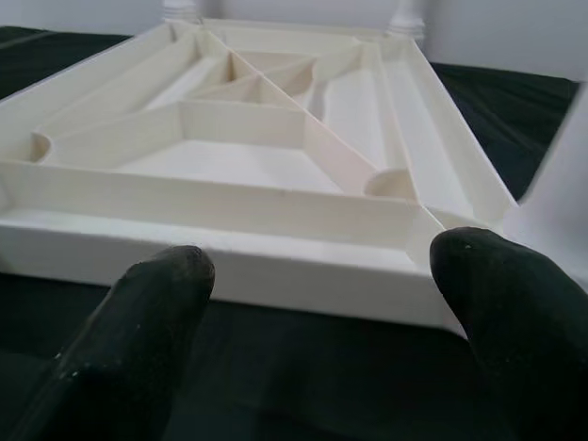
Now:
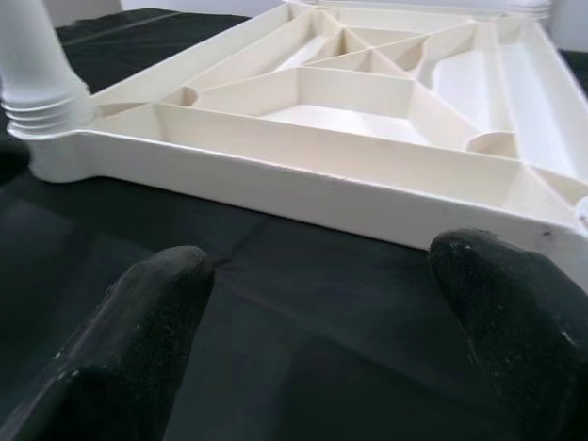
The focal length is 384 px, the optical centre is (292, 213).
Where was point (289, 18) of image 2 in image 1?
[172, 39]
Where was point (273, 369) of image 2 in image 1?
out of view
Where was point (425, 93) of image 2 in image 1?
[318, 126]
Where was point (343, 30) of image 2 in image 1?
[230, 53]
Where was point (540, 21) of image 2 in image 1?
[418, 41]
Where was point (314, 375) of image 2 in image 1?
out of view
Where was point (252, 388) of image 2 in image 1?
out of view
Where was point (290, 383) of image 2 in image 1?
out of view
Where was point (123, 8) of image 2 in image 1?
out of view
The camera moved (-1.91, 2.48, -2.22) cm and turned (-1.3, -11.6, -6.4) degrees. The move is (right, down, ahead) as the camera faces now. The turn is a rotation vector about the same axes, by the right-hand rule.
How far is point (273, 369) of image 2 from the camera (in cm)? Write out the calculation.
In image 1: out of view, so can't triangulate
Estimated depth ~ 14.3 cm
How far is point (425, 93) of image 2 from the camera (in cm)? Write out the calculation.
In image 1: (318, 126)
Lens distortion: small
With the camera's turn undone = (318, 126) rotated by (1.3, 11.6, 6.4) degrees = (409, 121)
Shift in y = 121 - 93 = 28 px
Pixels from centre = 121 - 213 = -92 px
Depth = (focal length * move down - pixels from centre * move ahead) / shift = (384 * 2.48 - (-92) * (-2.22)) / 28 = (952.32 - 204.24) / 28 = 748.08 / 28 = 26.7 cm
